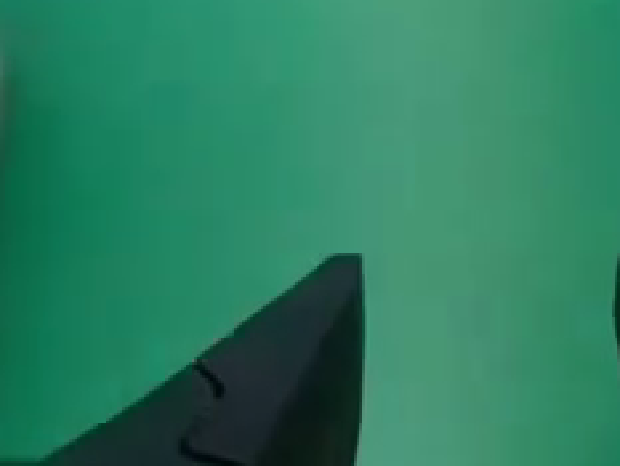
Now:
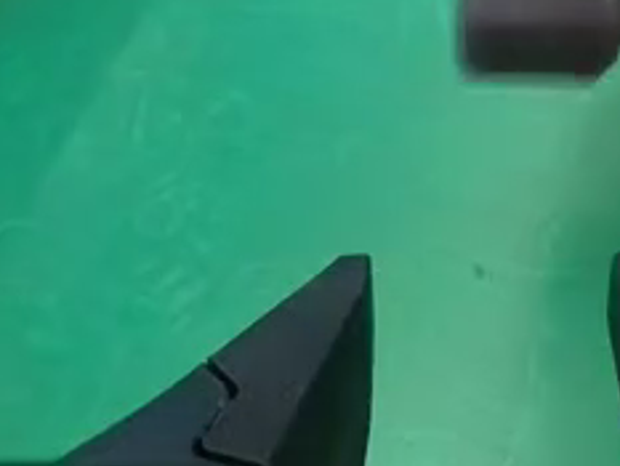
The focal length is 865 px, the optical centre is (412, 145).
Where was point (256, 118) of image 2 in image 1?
[508, 398]
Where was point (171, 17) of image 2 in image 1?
hidden
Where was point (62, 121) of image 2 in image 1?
out of view
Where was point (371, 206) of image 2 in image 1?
out of view
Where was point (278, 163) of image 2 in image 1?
[569, 449]
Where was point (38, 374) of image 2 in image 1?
out of view
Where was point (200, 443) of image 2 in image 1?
on the gripper
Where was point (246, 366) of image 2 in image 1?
on the gripper
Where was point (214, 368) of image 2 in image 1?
on the gripper
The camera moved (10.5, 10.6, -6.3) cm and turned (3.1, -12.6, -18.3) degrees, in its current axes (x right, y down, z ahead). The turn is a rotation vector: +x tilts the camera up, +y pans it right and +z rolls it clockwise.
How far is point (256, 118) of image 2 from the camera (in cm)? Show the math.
In image 1: (508, 398)
Lens distortion: small
With the camera's turn undone = (508, 398) rotated by (-3.1, 12.6, 18.3) degrees = (610, 510)
Disparity in y = 510 - 118 = 392 px
Pixels from centre = 510 - 145 = 365 px
Depth = (focal length * move down - pixels from centre * move ahead) / disparity = (865 * 10.6 - 365 * (-6.3)) / 392 = (9169 - (-2299.5)) / 392 = 11468.5 / 392 = 29.3 cm
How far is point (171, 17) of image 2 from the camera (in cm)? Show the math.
In image 1: hidden, so can't triangulate
Depth: about 32.9 cm
